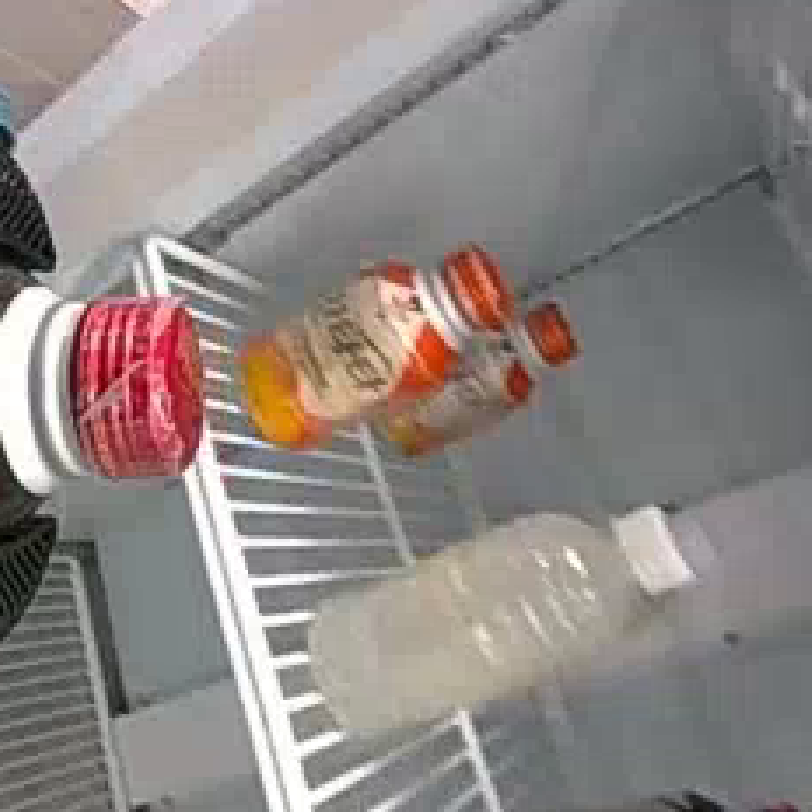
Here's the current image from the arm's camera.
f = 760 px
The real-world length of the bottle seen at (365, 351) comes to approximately 13.1 centimeters.
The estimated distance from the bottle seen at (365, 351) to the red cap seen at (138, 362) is 19.2 centimeters.
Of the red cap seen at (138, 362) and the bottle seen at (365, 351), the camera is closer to the red cap.
